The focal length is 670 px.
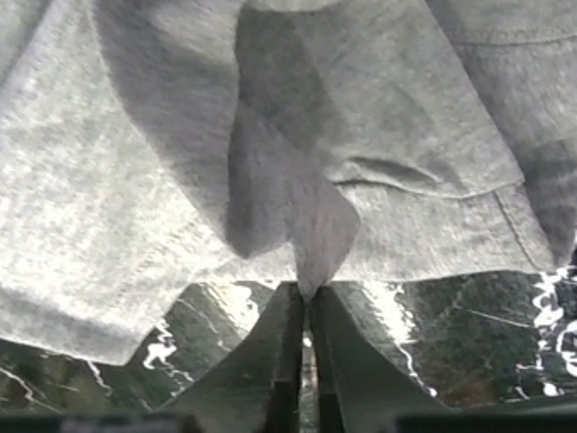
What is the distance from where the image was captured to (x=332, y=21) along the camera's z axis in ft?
0.500

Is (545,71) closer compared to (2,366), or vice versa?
(545,71)

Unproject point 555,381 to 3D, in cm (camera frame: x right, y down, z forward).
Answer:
(10.9, 6.7, 26.6)

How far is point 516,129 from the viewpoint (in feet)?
0.557

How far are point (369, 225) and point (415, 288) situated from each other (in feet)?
0.175

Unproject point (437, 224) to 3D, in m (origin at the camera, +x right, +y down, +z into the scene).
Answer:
(0.041, 0.002, 0.182)

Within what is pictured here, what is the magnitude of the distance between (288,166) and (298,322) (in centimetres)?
5.4

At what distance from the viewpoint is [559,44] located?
0.506ft

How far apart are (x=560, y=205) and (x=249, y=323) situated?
0.128m

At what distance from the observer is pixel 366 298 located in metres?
0.242

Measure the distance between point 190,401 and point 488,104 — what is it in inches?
4.55

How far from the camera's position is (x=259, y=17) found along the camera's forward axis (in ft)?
0.498

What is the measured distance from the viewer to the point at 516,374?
0.265 m

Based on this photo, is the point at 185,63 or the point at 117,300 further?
the point at 117,300

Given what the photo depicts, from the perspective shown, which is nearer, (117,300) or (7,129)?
(7,129)

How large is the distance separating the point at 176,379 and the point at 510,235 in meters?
0.174

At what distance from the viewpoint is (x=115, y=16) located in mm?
141

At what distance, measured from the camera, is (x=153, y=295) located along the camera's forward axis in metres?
0.228

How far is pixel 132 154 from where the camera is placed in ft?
0.583

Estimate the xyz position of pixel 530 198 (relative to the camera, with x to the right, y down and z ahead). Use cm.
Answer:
(6.6, -0.5, 17.9)

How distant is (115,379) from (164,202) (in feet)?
0.447

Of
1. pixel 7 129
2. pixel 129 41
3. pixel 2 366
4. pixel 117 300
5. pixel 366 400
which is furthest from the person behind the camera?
pixel 2 366

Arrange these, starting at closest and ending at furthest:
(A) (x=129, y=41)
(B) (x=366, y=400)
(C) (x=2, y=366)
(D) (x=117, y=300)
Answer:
(B) (x=366, y=400) → (A) (x=129, y=41) → (D) (x=117, y=300) → (C) (x=2, y=366)
